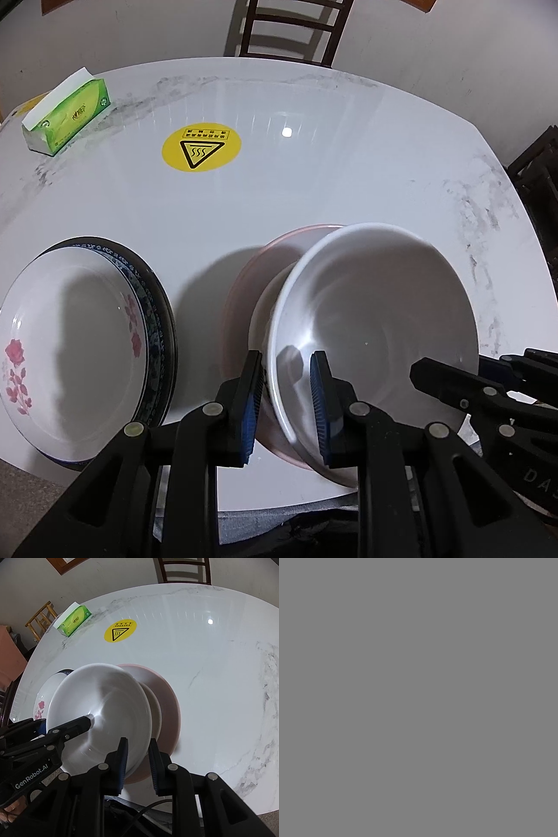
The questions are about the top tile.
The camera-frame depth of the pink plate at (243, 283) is 14.9 cm.
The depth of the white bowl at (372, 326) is 14.8 cm.
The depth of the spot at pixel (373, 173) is 31.3 cm.
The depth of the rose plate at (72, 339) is 17.3 cm.
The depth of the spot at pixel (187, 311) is 21.0 cm.
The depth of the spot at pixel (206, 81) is 34.8 cm.
